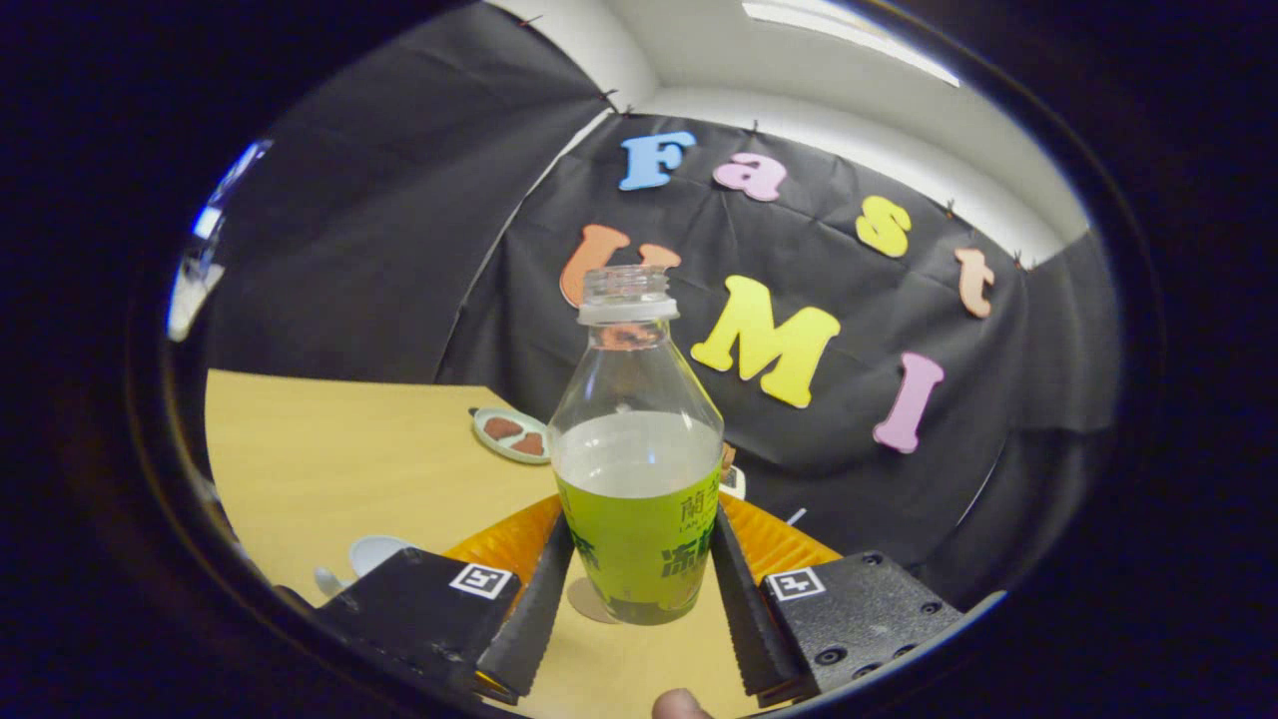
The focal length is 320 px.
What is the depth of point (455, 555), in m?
0.076
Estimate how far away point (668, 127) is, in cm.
87.0
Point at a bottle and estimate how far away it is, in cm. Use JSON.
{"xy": [636, 422], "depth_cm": 10.0}
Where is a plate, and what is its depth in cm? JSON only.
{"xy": [499, 445], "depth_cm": 56.2}
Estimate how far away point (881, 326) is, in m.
0.684
